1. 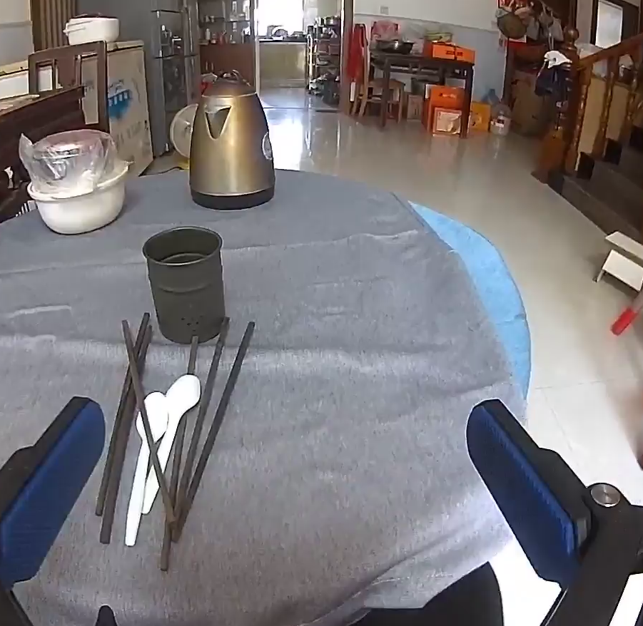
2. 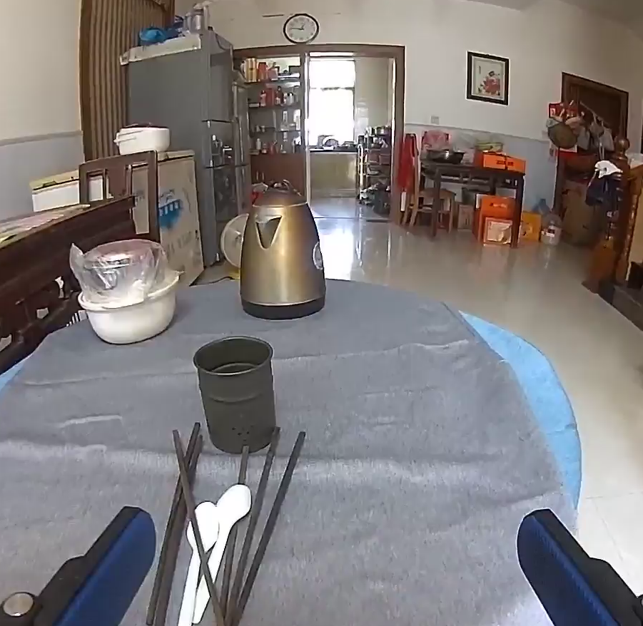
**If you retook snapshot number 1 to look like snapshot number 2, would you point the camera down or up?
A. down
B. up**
B

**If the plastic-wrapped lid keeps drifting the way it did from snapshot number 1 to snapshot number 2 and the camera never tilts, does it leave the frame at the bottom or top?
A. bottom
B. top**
A

